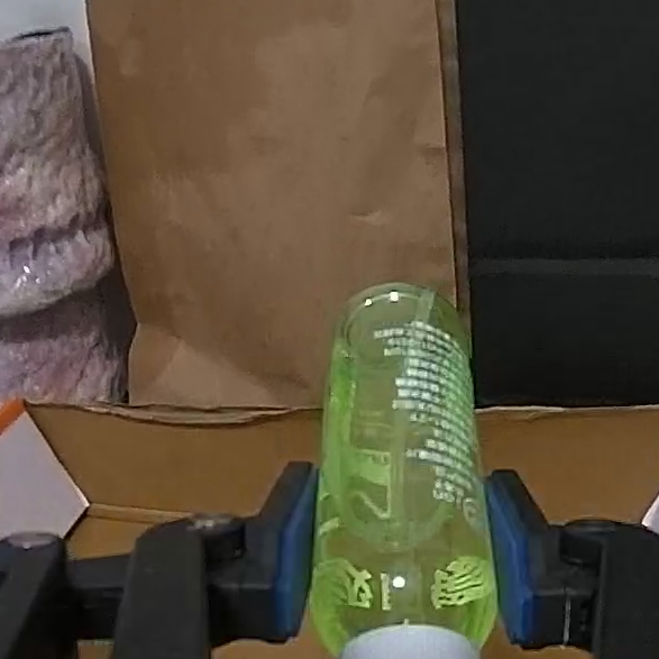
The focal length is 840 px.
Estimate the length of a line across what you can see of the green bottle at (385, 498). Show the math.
Real span ~ 2.5 cm
Opposite edges: (318, 498), (484, 498)
Span in pixels = 484 - 318 = 166 px
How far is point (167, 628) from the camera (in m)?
0.072
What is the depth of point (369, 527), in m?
0.117
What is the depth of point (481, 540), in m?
0.119
